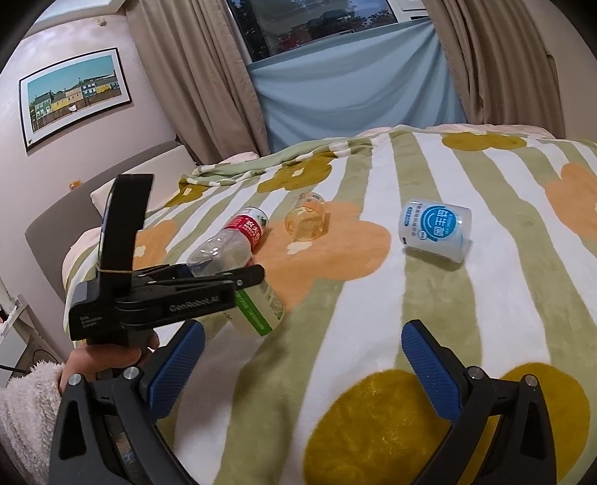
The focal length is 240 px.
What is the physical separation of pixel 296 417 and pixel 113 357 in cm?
14.2

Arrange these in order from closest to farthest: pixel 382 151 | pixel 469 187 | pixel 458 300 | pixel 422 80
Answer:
pixel 458 300 → pixel 469 187 → pixel 382 151 → pixel 422 80

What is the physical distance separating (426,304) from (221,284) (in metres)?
0.18

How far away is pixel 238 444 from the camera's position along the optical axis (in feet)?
0.45

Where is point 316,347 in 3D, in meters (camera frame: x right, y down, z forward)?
(0.016, 0.096, 0.201)

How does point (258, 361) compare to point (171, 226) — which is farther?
point (171, 226)

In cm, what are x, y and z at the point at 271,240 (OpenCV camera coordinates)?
(-4.8, -0.3, 42.1)

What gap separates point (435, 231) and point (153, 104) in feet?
5.39

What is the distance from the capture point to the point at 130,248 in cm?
12.2

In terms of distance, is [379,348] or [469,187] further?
[469,187]

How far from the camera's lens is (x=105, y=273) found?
10.7 centimetres

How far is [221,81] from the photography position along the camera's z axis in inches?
37.40

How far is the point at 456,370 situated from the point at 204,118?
4.622 ft

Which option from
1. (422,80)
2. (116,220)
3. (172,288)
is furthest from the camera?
(422,80)

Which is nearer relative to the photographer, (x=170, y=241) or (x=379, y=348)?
(x=379, y=348)

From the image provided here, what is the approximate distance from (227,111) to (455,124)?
1.06 m

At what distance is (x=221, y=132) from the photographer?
111.4cm

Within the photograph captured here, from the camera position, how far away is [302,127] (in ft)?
3.78

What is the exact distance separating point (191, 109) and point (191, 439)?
1463 millimetres

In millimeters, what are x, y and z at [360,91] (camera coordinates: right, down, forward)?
(303, -755, 972)

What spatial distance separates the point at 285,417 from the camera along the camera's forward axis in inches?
5.85

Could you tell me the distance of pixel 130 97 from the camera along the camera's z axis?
956mm

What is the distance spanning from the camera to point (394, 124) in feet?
3.38
